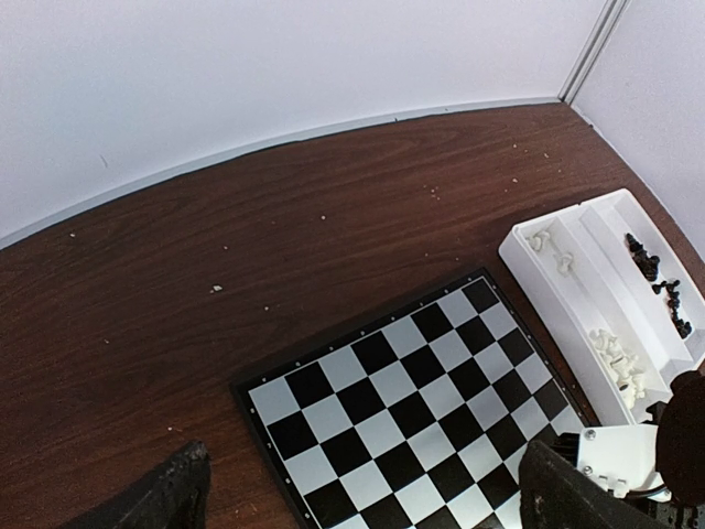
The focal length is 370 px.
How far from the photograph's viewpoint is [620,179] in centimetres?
54.6

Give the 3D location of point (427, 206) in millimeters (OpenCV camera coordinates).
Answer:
(78, -82, 434)

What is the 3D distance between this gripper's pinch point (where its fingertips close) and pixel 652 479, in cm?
20.9

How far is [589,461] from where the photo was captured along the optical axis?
0.591ft

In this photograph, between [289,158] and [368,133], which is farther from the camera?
[368,133]

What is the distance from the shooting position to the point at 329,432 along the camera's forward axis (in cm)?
27.8

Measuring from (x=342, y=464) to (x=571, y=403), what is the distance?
228 mm

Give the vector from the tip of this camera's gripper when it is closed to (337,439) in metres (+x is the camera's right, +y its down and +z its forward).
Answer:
(-0.021, 0.078, 0.183)

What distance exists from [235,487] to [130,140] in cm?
39.7

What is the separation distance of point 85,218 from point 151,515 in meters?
0.441

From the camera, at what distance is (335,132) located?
48.3 cm

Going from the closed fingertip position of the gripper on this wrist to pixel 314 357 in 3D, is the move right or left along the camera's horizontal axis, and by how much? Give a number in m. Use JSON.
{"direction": "left", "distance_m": 0.042}

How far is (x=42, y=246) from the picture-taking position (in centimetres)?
33.8

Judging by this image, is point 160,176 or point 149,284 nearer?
point 149,284

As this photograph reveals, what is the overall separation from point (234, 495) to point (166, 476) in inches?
9.16

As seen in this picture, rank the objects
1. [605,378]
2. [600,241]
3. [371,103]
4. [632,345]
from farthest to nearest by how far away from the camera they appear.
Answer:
[371,103], [600,241], [632,345], [605,378]

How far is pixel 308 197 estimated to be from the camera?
0.417 metres

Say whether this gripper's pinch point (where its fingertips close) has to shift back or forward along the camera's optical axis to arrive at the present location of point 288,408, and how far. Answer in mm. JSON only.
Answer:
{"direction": "forward", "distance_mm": 191}

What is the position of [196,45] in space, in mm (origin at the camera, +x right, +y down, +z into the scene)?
(-179, -248, 322)

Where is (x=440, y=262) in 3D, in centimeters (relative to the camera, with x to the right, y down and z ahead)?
(8.4, -1.3, 39.4)

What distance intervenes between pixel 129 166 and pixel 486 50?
1.845 feet

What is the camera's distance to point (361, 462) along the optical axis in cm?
26.9

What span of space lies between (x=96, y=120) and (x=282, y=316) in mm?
315

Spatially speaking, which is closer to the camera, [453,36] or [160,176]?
[160,176]

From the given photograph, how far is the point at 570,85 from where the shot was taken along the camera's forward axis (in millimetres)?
664

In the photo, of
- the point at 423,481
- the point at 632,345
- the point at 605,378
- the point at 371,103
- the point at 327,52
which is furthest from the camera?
the point at 371,103

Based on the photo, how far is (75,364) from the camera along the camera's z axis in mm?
282
